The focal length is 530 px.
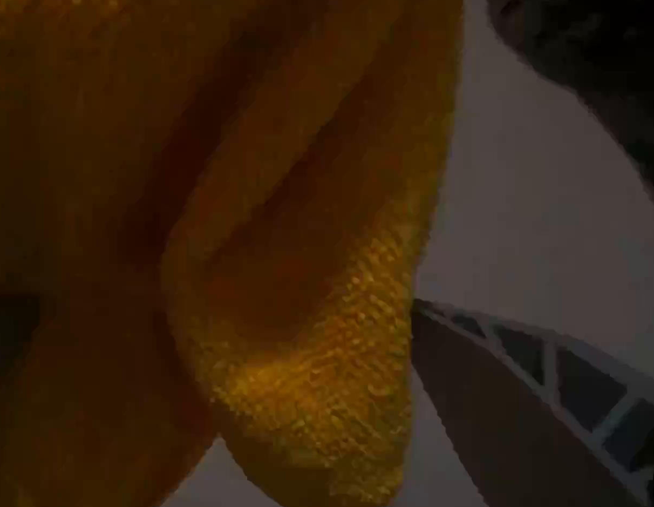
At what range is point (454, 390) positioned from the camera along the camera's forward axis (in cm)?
10.2

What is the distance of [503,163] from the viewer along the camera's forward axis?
644 millimetres

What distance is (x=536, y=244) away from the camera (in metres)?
0.62

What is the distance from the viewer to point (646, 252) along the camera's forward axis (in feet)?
1.78

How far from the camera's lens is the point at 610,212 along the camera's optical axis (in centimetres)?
56.6

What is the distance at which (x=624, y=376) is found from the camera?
79 mm

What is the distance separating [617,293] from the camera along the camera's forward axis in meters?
0.57

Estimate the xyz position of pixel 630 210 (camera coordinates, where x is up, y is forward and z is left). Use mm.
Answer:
(37, 549, -305)

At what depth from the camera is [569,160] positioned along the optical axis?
0.59 m

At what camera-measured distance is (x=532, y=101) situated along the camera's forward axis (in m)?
0.61

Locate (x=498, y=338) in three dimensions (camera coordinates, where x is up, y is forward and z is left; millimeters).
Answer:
(-14, 95, -29)

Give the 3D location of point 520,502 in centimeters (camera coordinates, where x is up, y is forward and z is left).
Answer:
(-3.8, 8.5, -3.0)
